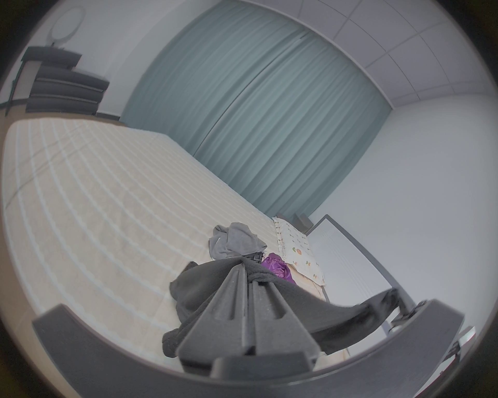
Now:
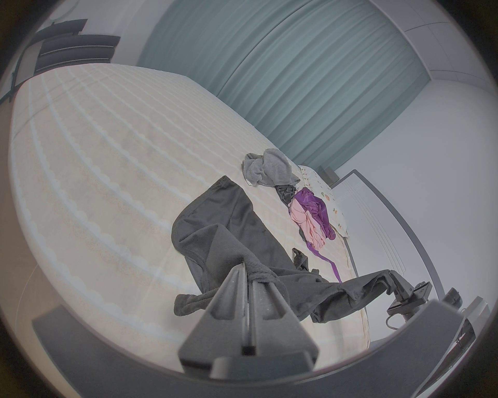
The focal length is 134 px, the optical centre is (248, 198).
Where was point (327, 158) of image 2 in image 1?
[300, 205]
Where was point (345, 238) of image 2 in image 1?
[322, 286]
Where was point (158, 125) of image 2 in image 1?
[131, 212]
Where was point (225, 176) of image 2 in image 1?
[191, 262]
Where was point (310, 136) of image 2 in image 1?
[282, 188]
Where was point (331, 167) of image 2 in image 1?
[304, 213]
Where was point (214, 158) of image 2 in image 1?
[181, 241]
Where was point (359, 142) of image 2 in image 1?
[329, 186]
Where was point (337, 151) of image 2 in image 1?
[309, 198]
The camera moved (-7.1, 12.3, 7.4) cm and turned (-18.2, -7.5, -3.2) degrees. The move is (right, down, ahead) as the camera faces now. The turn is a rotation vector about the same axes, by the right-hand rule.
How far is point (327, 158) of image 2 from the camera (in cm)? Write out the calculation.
In image 1: (300, 205)
Lens distortion: too large to triangulate
Depth by eye ≈ 152.9 cm
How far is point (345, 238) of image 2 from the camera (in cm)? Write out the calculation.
In image 1: (322, 286)
Lens distortion: too large to triangulate
Depth by eye ≈ 85.5 cm
